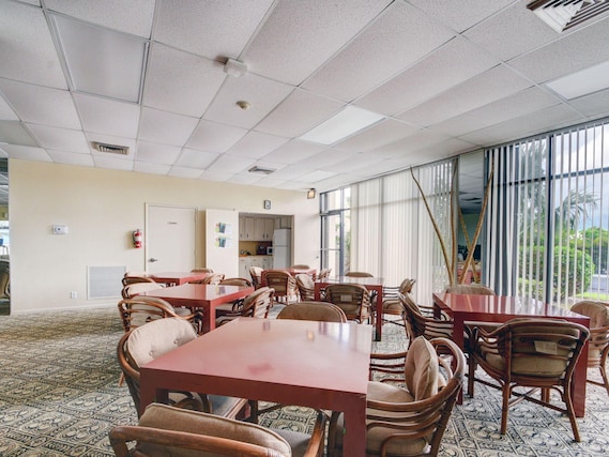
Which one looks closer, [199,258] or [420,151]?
[420,151]

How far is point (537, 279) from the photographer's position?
13.1 ft

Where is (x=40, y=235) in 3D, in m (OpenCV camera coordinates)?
(-5.00, 0.14, 5.86)

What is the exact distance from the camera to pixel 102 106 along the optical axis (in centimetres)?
345

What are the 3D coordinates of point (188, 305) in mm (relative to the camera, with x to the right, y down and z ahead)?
(-1057, 706, 2806)

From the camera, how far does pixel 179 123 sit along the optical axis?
3891 millimetres

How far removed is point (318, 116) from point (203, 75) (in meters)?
1.36

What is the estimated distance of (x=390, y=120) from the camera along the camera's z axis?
3.69m

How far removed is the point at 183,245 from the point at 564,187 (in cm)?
703

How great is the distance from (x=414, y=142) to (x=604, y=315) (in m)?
2.96

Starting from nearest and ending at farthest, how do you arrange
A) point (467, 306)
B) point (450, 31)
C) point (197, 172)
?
point (450, 31) < point (467, 306) < point (197, 172)

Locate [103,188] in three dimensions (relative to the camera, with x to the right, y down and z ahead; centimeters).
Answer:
(-415, -82, 636)

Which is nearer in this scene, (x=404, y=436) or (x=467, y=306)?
(x=404, y=436)

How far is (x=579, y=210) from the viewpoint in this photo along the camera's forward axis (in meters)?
3.60

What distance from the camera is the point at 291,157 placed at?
5409mm

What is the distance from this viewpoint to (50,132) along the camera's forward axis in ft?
14.1

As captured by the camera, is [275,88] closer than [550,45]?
No

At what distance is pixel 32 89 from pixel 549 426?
5.42 metres

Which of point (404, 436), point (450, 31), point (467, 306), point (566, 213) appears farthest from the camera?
point (566, 213)

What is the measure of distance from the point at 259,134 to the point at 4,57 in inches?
98.5

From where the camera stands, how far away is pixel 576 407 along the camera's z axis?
2271mm

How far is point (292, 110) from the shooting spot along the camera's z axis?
11.4ft

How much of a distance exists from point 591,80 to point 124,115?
4866 millimetres
